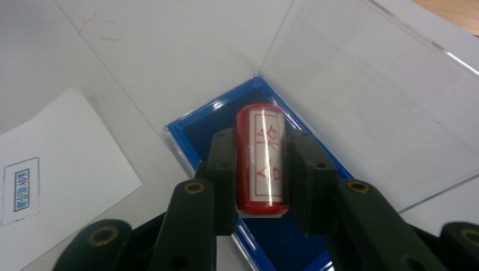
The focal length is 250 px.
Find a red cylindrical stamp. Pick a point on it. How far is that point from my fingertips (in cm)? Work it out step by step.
Where the fingertips would meet: pixel (258, 149), depth ≈ 11.2 cm
Red cylindrical stamp: pixel (260, 117), depth ≈ 9.5 cm
Forward = object depth - fingertip depth = 9.5 - 11.2 = -1.7 cm
Right of the fingertips ≈ -0.1 cm
Down from the fingertips ≈ -1.3 cm
Straight-line distance = √(forward² + right² + down²) = √((-1.7)² + (-0.1)² + (-1.3)²) = 2.1 cm
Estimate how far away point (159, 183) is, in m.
0.173
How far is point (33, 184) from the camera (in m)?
0.171
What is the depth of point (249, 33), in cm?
24.2
